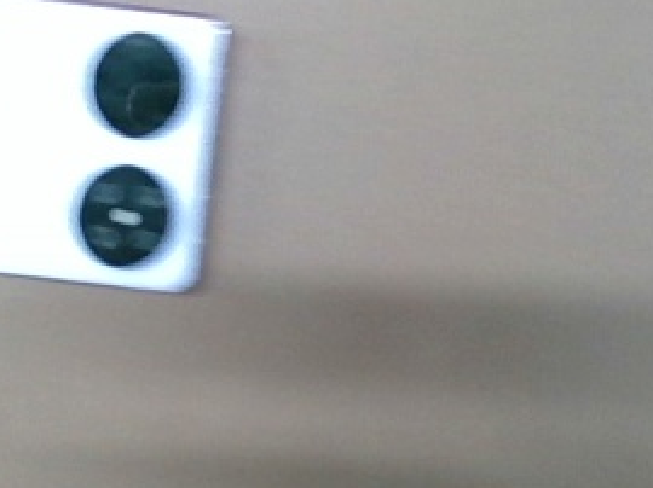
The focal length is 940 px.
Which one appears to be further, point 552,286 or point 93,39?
point 552,286

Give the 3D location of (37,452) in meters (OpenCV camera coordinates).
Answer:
(-0.095, 0.068, 0.303)

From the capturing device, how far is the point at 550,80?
302 mm

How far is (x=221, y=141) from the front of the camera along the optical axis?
11.62 inches

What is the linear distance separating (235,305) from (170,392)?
0.04 meters

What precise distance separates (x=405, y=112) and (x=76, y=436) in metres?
0.15

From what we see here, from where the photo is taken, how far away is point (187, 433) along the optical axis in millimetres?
307

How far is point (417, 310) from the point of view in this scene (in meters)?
0.31

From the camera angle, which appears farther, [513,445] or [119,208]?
[513,445]

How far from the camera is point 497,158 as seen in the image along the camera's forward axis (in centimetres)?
30.3

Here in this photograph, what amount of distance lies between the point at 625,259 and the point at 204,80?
14.7 centimetres

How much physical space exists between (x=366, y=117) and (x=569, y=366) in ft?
0.34

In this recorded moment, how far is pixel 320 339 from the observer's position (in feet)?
1.00

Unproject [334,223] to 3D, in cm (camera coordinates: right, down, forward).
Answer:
(0.2, -0.7, 30.2)

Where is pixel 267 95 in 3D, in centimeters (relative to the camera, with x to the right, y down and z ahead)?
(-1.9, -4.7, 29.5)

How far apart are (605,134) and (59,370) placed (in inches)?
7.54

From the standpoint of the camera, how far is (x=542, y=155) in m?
0.30

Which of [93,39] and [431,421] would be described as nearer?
[93,39]

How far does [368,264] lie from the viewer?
304mm

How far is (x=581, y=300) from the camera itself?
1.023 ft

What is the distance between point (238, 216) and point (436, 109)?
0.235 feet
